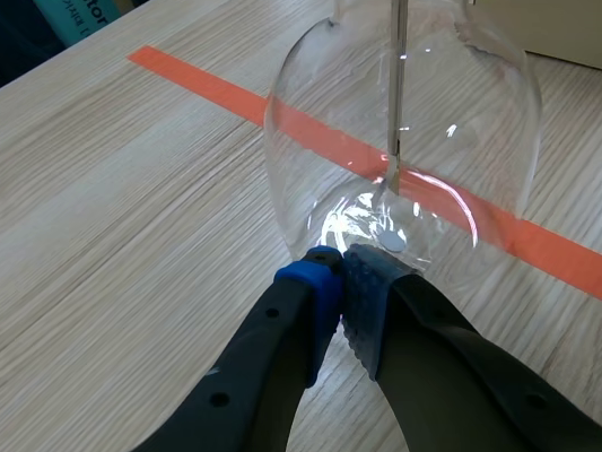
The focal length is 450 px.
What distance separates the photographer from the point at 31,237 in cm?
23.4

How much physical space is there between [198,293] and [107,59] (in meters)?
0.232

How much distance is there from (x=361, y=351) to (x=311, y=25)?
0.266m

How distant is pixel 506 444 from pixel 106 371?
0.531 feet

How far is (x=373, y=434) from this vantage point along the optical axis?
14.7 cm

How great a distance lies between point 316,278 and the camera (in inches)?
4.24

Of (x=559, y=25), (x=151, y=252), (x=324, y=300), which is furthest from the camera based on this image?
(x=559, y=25)

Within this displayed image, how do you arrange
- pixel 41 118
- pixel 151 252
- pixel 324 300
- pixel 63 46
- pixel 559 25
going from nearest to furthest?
1. pixel 324 300
2. pixel 151 252
3. pixel 559 25
4. pixel 41 118
5. pixel 63 46

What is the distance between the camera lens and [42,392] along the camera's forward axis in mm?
178

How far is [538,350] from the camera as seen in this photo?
6.08 inches

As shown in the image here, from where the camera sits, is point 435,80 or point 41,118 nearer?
point 435,80

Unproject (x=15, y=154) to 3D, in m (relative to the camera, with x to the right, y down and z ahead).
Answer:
(-0.180, -0.045, 0.283)

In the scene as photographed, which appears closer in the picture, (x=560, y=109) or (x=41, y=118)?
(x=560, y=109)

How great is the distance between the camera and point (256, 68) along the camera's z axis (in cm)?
29.6

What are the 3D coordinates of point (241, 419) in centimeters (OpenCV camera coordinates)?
(-0.9, 2.8, 6.2)

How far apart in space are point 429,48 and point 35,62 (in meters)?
0.378

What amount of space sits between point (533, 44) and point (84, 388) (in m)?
0.289

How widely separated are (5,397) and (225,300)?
3.85 inches

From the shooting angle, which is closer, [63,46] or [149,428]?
[149,428]

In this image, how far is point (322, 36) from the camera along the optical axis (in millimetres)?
122

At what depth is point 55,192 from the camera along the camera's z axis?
0.830ft

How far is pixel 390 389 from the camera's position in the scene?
0.104 m

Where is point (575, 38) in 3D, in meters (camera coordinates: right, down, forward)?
(0.148, -0.101, 0.240)
